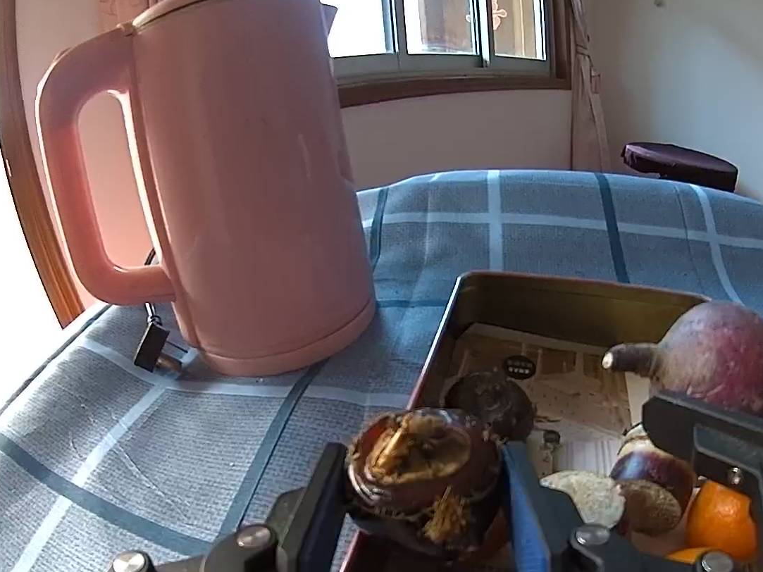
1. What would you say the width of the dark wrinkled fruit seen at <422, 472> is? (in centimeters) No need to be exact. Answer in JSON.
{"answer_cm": 4}
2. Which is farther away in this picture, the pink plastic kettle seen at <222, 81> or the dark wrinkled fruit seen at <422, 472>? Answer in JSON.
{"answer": "pink plastic kettle"}
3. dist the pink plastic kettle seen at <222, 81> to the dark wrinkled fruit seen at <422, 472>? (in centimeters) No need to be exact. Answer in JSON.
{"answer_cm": 20}
